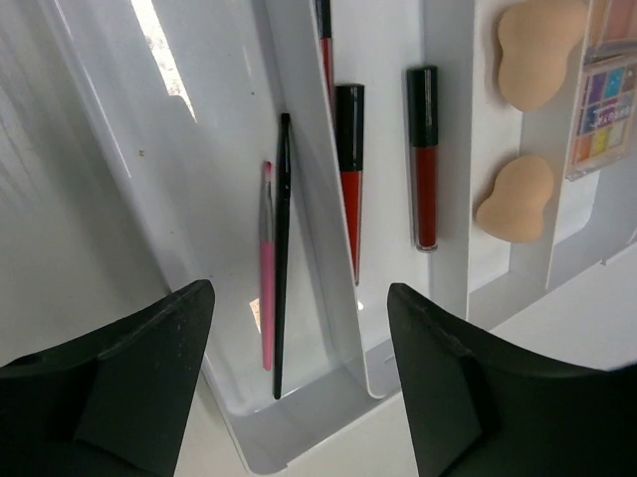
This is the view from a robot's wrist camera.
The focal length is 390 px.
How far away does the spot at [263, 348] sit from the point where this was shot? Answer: 21.3 centimetres
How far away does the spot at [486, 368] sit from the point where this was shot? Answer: 6.8 centimetres
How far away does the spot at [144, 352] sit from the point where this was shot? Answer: 9.2 centimetres
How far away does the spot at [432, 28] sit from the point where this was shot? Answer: 18.4 centimetres
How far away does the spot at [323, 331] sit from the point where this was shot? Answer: 23.0 centimetres
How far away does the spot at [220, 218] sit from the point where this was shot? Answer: 17.4 centimetres
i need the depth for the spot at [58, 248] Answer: 14.9 centimetres
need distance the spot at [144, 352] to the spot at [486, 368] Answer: 7.5 centimetres
